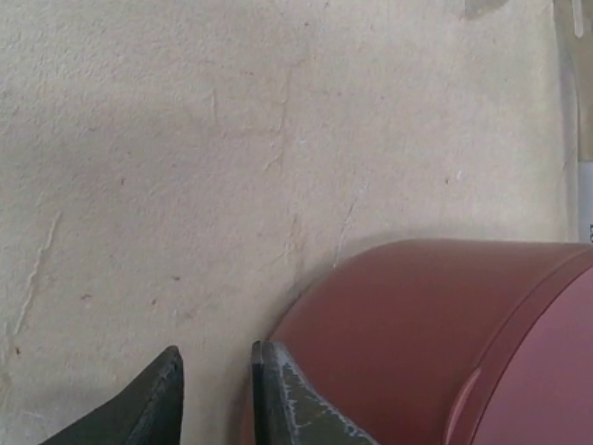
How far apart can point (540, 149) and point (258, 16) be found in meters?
0.16

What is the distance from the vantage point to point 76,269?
0.568 ft

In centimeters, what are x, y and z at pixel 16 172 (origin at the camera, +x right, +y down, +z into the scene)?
(-7.8, -1.4, 16.3)

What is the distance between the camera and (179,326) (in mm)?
192

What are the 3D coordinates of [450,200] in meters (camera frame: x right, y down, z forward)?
(0.065, -0.009, 0.262)

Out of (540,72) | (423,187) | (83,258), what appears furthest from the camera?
(540,72)

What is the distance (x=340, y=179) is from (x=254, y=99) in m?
0.05

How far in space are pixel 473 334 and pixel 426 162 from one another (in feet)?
0.39

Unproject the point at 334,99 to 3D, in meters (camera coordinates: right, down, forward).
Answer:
(0.014, -0.045, 0.226)

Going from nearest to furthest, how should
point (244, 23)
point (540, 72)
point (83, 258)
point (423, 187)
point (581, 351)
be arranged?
point (581, 351)
point (83, 258)
point (244, 23)
point (423, 187)
point (540, 72)

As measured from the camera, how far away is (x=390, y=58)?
24.1cm

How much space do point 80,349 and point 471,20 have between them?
0.21 m

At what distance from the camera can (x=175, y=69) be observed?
190mm

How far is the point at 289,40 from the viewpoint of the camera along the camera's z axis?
0.21 meters

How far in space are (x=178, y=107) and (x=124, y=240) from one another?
45 mm

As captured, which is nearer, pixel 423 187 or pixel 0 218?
pixel 0 218

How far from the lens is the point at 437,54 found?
256mm

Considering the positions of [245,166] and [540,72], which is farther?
[540,72]

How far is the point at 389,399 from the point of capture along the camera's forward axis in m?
0.15

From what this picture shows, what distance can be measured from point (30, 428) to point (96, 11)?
0.401ft

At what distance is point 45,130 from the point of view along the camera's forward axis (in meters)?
0.17

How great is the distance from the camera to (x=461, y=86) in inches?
10.41

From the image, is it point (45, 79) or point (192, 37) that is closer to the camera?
point (45, 79)
